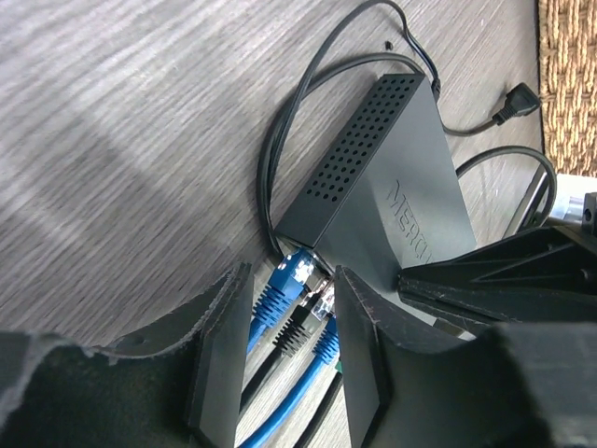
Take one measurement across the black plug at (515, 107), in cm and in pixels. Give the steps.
Real span ≈ 4.3 cm
Edge pixels: (498, 125), (532, 91)
Span in pixels = √((532 − 498)² + (125 − 91)²) = 48 px
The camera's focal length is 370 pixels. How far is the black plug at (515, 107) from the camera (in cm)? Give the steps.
Depth = focal length × real span / span in pixels = 370 × 4.3 / 48 = 33.1 cm
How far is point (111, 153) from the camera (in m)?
0.104
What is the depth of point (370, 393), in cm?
7.6
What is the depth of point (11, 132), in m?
0.087
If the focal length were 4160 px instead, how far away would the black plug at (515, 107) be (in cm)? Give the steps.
Depth = focal length × real span / span in pixels = 4160 × 4.3 / 48 = 372.7 cm
